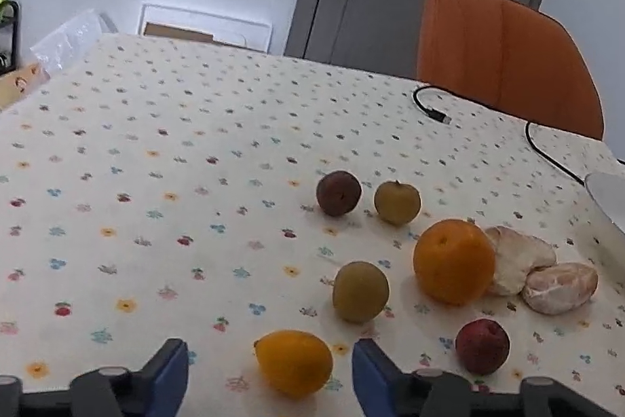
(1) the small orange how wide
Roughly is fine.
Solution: ~3 cm
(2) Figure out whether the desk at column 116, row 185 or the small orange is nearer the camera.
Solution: The small orange
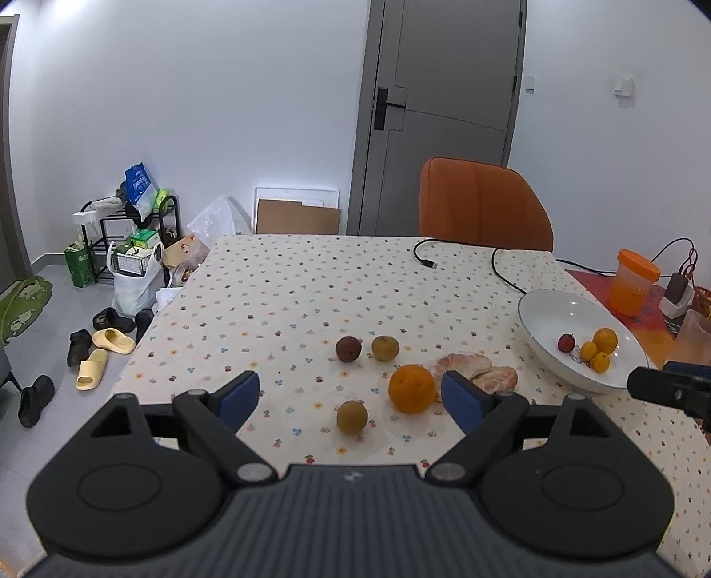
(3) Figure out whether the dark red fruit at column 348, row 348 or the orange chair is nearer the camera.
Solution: The dark red fruit
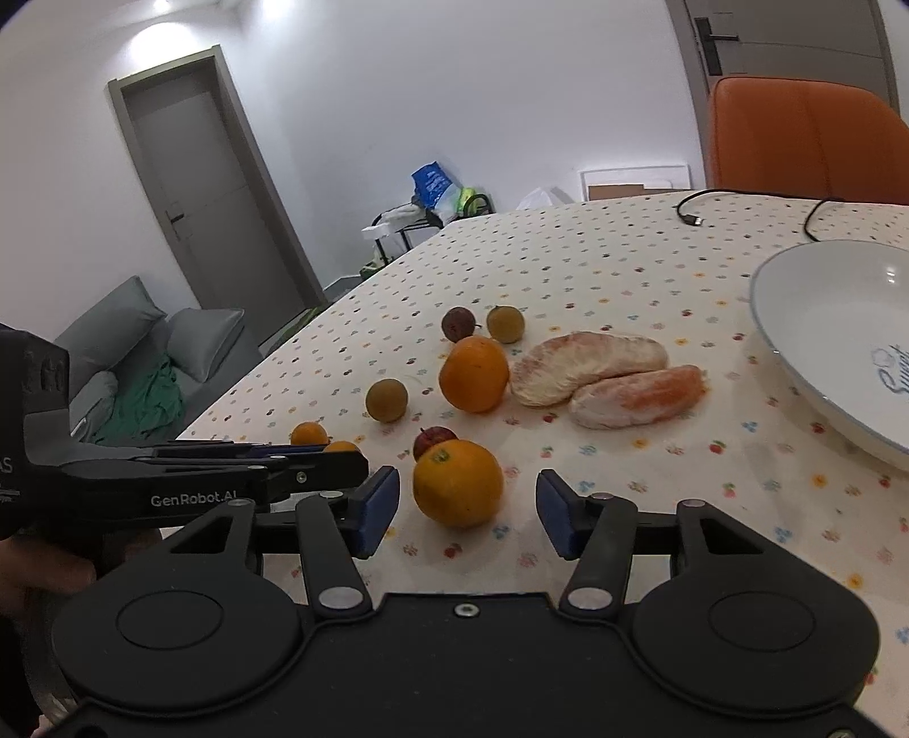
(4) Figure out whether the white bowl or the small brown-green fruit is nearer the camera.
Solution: The white bowl
